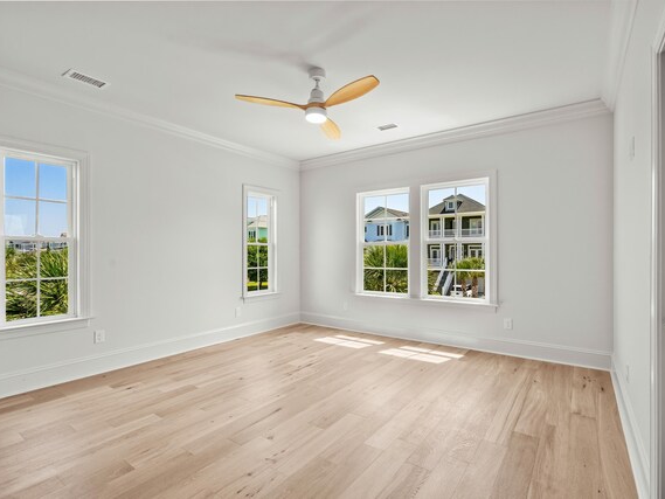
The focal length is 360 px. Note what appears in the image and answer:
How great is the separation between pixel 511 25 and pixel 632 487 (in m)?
2.87

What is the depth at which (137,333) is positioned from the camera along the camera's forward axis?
13.5ft

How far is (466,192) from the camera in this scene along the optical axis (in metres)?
4.65

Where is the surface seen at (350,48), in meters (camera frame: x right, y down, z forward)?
(0.14, -1.53, 2.76)

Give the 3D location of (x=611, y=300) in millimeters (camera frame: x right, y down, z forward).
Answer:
(2853, 526, 3608)

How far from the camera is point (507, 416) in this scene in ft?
8.78

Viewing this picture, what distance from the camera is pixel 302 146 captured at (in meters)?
5.31

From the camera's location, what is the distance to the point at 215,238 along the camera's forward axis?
4956 millimetres

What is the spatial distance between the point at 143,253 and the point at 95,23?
7.71 feet

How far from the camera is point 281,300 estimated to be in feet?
19.4

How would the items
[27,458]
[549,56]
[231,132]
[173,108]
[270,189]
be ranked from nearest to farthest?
[27,458], [549,56], [173,108], [231,132], [270,189]

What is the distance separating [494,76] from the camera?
3162 millimetres

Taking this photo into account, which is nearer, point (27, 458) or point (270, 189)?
point (27, 458)

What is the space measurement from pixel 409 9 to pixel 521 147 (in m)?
2.53

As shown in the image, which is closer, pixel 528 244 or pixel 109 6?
pixel 109 6

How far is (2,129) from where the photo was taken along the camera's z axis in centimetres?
323

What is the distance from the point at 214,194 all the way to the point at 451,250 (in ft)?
10.7

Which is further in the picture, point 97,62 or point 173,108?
point 173,108

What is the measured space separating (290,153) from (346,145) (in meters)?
0.96

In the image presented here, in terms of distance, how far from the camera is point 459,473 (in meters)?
2.01

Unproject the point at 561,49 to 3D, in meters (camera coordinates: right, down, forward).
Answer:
(1.76, -1.53, 2.73)

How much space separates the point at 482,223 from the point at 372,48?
2664 millimetres

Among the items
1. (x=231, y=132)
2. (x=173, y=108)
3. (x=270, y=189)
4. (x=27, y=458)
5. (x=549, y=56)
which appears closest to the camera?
(x=27, y=458)
